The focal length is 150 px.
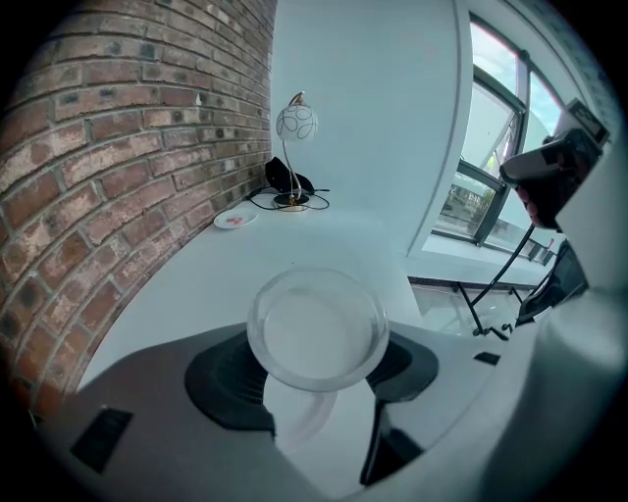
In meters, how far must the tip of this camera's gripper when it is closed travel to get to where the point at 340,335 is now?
0.036

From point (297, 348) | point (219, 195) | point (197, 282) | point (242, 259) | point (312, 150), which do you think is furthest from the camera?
point (312, 150)

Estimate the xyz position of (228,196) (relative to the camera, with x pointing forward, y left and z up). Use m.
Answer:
(0.516, 0.334, 0.200)

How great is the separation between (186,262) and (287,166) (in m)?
0.737

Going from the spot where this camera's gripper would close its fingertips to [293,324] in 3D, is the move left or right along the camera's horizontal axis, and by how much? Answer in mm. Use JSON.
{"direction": "left", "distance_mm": 19}

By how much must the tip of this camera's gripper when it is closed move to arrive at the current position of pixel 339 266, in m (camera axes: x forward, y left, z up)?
(0.224, -0.050, 0.011)

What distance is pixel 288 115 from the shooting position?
1.085ft

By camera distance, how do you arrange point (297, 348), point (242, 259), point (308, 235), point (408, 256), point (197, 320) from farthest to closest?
point (408, 256) > point (308, 235) > point (242, 259) > point (197, 320) > point (297, 348)

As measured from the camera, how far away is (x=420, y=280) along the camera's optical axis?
3.949 feet

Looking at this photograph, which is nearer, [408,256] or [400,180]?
[400,180]

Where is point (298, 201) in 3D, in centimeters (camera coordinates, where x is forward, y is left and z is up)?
(56.7, 5.9, 18.3)

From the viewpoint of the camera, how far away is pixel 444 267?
107.8cm

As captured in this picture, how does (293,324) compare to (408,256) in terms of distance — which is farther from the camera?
(408,256)

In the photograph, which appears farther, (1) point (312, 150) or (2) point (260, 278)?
(1) point (312, 150)

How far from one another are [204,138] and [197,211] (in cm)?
22.9

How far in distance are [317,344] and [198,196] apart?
51.2 cm

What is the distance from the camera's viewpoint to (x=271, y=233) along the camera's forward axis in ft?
1.387

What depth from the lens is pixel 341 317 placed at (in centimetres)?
8.0

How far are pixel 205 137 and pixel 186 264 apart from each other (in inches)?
15.06

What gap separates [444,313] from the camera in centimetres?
98.4

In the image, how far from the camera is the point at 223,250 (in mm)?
349

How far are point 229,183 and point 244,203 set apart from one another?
0.111 m

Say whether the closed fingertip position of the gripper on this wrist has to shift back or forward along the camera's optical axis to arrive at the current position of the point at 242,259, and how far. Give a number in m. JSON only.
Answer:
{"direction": "forward", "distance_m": 0.220}

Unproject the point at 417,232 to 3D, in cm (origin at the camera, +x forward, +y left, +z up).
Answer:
(96.1, -76.5, 10.9)

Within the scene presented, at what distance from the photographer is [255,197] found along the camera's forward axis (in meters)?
0.658

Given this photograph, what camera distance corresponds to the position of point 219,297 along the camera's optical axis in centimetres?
24.4

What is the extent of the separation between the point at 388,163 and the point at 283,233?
75.7cm
